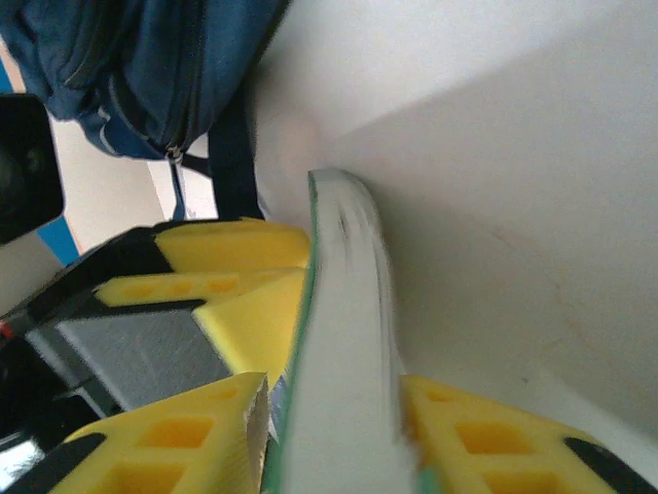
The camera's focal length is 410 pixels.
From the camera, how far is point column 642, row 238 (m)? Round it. I'd say 0.07 m.
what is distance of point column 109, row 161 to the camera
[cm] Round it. It's about 61 cm away.
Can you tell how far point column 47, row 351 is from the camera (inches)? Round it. About 4 in from the camera.
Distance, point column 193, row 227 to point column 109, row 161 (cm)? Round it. Straight line: 53 cm.
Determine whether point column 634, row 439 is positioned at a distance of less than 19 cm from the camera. Yes
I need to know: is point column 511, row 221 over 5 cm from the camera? Yes
